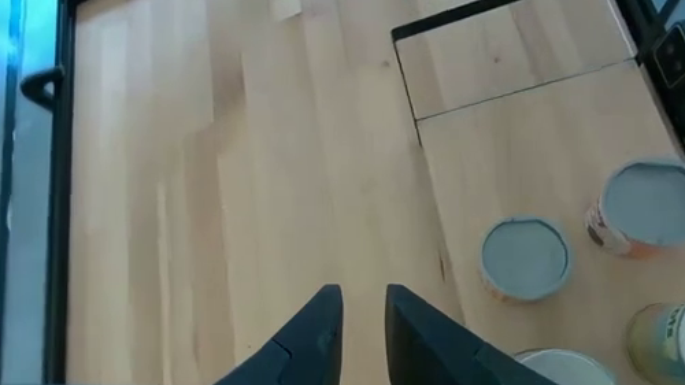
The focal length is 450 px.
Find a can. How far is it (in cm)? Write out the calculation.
Pixel: (647, 215)
Endpoints: (629, 163), (663, 247)
Size in the image = √((663 − 629)² + (247 − 163)²) = 91 px
Physical size ≈ 6.5 cm
Distance = focal length × physical size / size in the image = 450 × 6.5 / 91 = 32.1 cm
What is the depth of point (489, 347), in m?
0.072
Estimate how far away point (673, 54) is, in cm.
39.3
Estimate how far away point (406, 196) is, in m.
0.476
